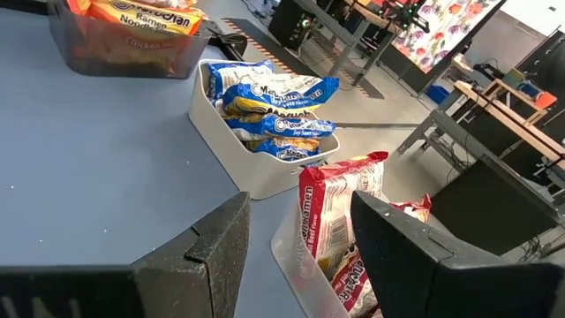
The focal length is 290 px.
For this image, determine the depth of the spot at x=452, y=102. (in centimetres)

Estimated at 249.6 centimetres.

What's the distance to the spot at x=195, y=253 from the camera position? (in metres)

About 0.062 metres.

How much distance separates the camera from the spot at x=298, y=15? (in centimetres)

The camera is 331.4 centimetres from the spot at x=298, y=15.

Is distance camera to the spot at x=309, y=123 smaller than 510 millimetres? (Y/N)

Y

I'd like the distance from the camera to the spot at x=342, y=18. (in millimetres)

Maybe 3234 millimetres.

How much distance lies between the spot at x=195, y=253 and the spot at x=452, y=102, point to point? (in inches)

114.7 inches

